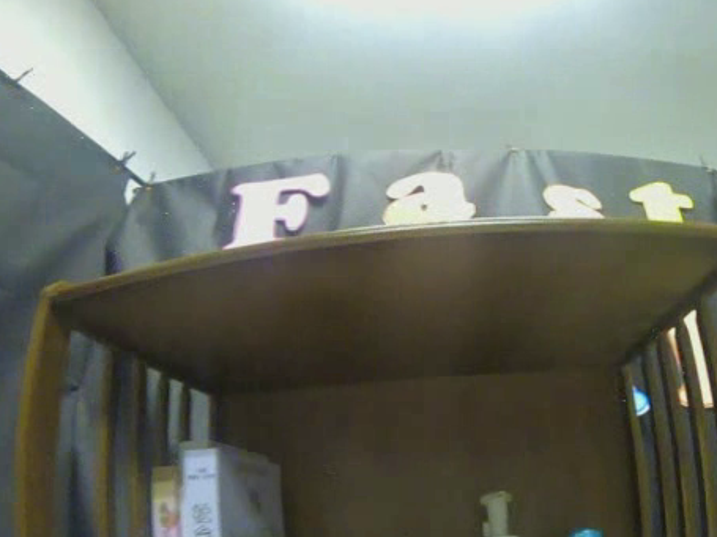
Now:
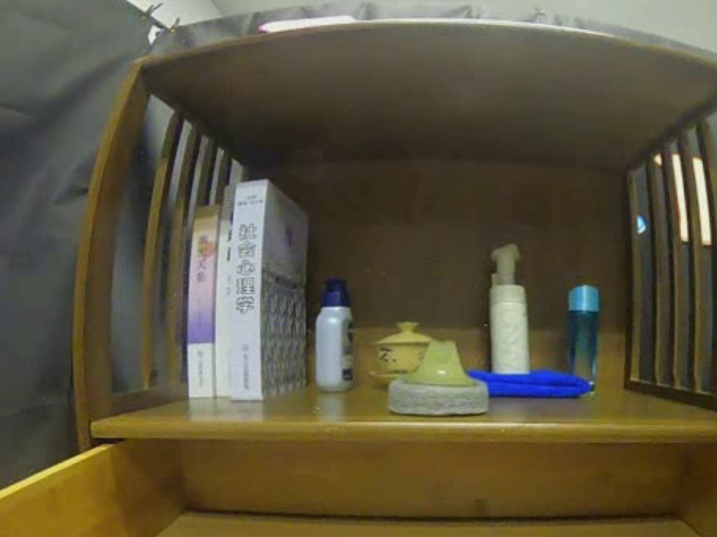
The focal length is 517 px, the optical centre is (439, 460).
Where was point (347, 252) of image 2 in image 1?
[327, 499]
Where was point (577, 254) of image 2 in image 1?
[576, 474]
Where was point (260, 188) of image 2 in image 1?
[210, 458]
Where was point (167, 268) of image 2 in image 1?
[131, 530]
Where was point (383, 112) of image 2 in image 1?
[339, 345]
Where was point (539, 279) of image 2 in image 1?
[538, 503]
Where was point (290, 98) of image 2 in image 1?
[231, 338]
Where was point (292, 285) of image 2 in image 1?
out of view
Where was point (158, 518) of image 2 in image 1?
out of view
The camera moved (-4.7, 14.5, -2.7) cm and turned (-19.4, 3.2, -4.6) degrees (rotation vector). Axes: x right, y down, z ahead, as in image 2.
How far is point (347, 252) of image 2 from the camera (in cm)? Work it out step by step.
Match in image 1: (327, 499)
Lens distortion: too large to triangulate
Estimated depth ≈ 62.6 cm
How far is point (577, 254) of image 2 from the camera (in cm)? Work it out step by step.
Match in image 1: (576, 474)
Lens distortion: too large to triangulate
Estimated depth ≈ 62.8 cm
